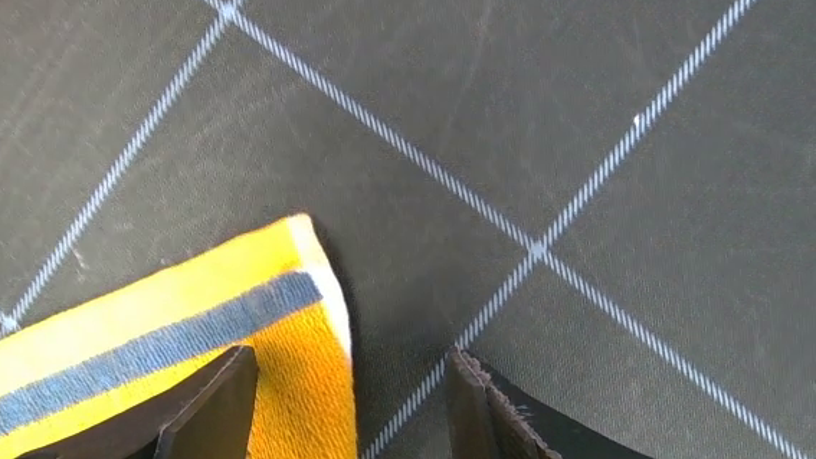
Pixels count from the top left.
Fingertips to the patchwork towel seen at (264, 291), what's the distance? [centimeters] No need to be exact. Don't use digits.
three centimetres
